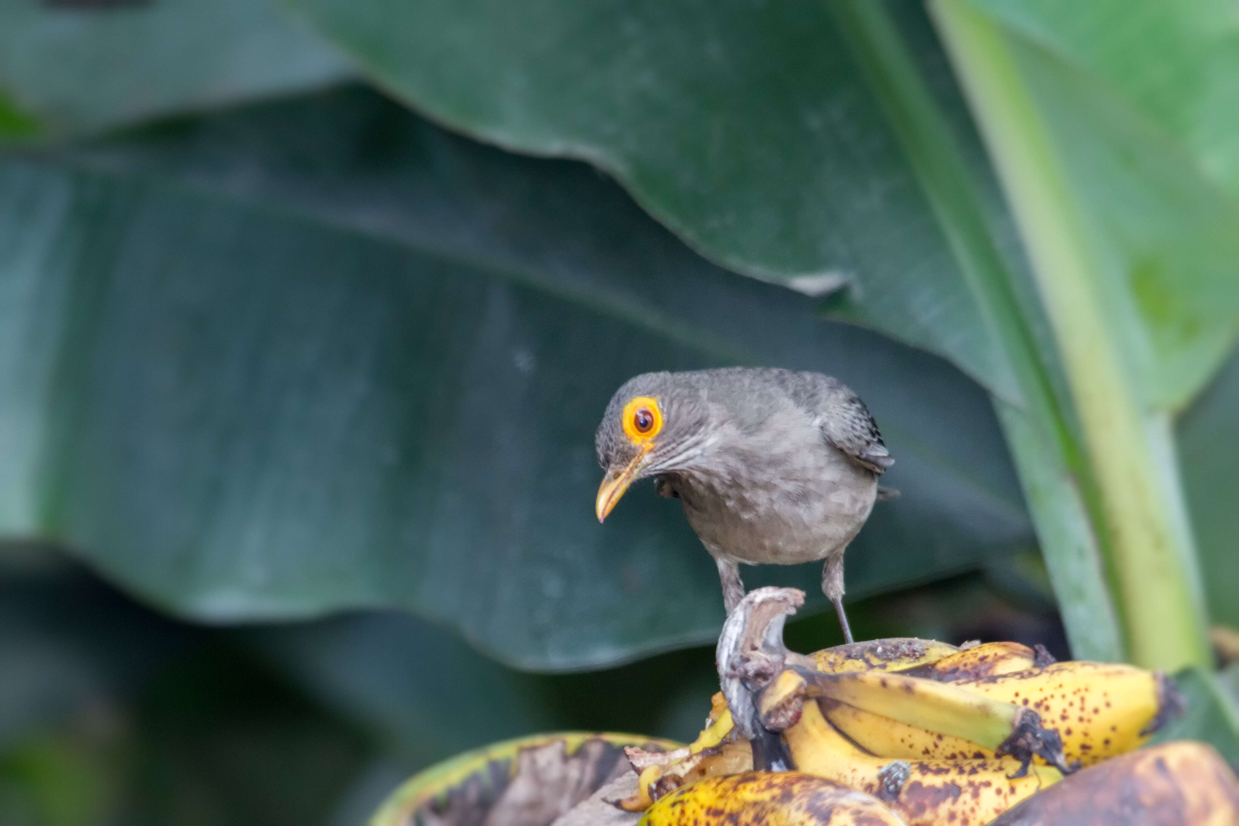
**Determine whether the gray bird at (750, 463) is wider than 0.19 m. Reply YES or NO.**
NO.

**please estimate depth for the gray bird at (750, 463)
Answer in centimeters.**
63.0 cm.

